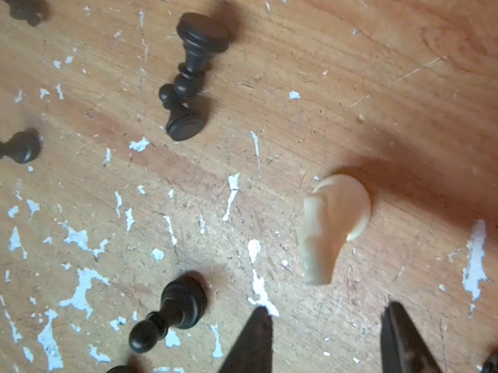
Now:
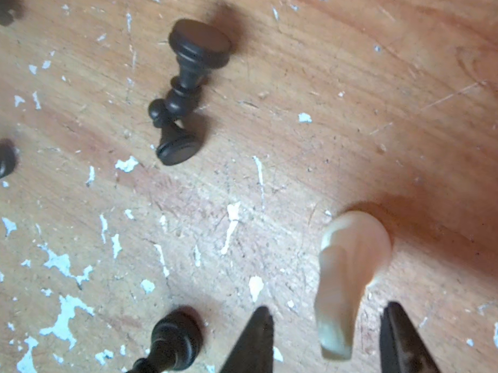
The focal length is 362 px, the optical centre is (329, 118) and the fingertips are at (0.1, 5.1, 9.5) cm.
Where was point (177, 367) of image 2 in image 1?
[184, 325]
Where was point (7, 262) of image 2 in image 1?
[30, 240]
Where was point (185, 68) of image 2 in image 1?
[191, 53]
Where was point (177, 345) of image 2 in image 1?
[185, 303]
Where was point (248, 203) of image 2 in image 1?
[246, 173]
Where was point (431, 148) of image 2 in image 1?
[403, 116]
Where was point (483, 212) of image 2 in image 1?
[448, 169]
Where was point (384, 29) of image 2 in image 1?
[360, 15]
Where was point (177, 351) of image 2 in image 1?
[184, 309]
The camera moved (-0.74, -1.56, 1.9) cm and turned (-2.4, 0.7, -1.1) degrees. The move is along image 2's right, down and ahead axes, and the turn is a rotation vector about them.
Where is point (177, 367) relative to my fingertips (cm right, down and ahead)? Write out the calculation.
Same point in image 1: (184, 325)
Lens distortion: small
With the camera's turn undone = (184, 325) rotated by (2.4, -0.7, 1.1) degrees = (178, 304)
Shift in y = 304 - 367 = -63 px
Pixels from centre = 304 - 118 = 186 px
Depth = (focal length · move down - pixels from centre · move ahead) / shift = (362 · (-1.56) - 186 · 1.9) / (-63) = (-564.72 - 353.4) / (-63) = -918.12 / (-63) = 14.6 cm
Right of the camera ≈ -6.1 cm
Down from the camera ≈ 9.4 cm
From the fingertips = (right, down, depth) - fingertips = (-6.1, 9.4, 14.6) - (0.1, 5.1, 9.5) = (-6.2, 4.3, 5.1) cm
Would the fingertips close on that exact spot? no
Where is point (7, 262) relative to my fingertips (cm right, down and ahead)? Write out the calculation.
Same point in image 1: (30, 240)
Lens distortion: small
With the camera's turn undone = (30, 240) rotated by (2.4, -0.7, 1.1) degrees = (24, 219)
Shift in y = 219 - 262 = -43 px
Pixels from centre = 219 - 118 = 101 px
Depth = (focal length · move down - pixels from centre · move ahead) / shift = (362 · (-1.56) - 101 · 1.9) / (-43) = (-564.72 - 191.9) / (-43) = -756.62 / (-43) = 17.6 cm
Right of the camera ≈ -15.7 cm
Down from the camera ≈ 6.5 cm
From the fingertips = (right, down, depth) - fingertips = (-15.7, 6.5, 17.6) - (0.1, 5.1, 9.5) = (-15.8, 1.4, 8.1) cm
Would the fingertips close on that exact spot? no
